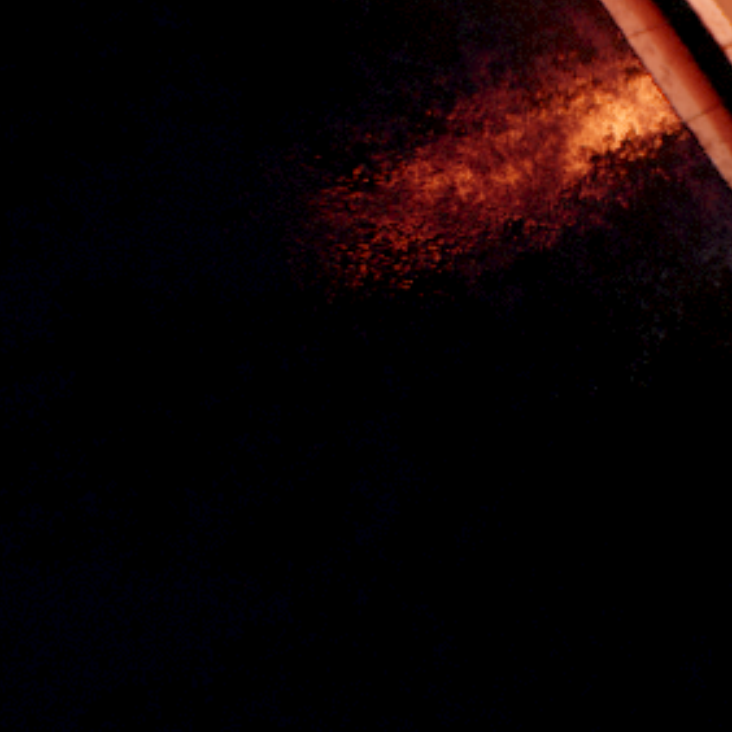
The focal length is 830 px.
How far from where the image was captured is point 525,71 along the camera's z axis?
140 inches

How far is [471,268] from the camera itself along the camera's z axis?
3071 millimetres

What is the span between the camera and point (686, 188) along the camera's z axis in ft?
12.2

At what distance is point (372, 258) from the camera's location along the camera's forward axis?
2.92 meters

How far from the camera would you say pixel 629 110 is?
3756 millimetres

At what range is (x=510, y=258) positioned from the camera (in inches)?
124

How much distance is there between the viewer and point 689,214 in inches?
145

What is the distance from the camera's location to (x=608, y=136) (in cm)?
363

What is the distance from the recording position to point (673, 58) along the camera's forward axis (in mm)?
4027
